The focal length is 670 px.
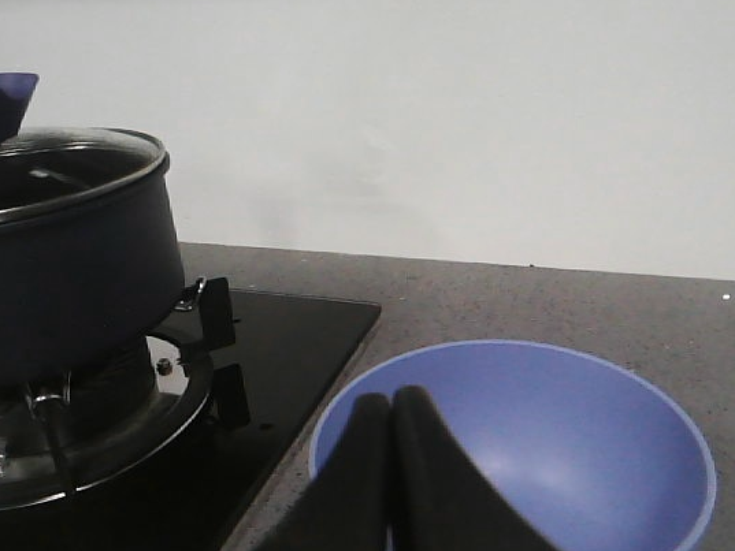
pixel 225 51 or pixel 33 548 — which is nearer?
pixel 33 548

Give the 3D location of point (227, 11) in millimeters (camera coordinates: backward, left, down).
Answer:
(-565, 117, -222)

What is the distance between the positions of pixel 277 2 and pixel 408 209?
20.4 centimetres

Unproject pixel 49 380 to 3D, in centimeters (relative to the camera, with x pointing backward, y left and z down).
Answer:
(-33.9, 15.5, 5.1)

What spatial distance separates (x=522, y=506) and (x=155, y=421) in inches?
8.17

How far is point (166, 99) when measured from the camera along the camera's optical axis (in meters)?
0.62

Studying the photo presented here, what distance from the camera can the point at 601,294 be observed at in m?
0.52

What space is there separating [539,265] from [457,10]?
0.22m

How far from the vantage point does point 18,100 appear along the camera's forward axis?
35.3 centimetres

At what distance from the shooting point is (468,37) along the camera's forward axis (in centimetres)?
51.5

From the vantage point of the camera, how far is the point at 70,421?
1.195ft

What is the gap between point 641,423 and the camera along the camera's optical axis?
0.920 ft

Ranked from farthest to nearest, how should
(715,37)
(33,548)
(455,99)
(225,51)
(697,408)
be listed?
(225,51) > (455,99) > (715,37) > (697,408) > (33,548)

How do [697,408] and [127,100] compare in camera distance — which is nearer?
[697,408]

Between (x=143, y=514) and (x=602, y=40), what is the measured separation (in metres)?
0.43

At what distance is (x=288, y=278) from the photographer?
0.59 meters

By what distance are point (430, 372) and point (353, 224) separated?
312 millimetres

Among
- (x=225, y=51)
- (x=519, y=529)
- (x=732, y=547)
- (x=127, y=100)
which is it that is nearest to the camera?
(x=519, y=529)

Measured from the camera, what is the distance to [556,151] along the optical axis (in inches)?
20.95

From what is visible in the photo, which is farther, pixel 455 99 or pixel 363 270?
pixel 363 270

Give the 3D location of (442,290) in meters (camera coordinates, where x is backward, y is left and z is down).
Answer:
(-0.545, -0.062, 0.012)

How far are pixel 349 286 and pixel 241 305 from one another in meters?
0.09

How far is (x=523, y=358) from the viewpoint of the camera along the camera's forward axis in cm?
32.2
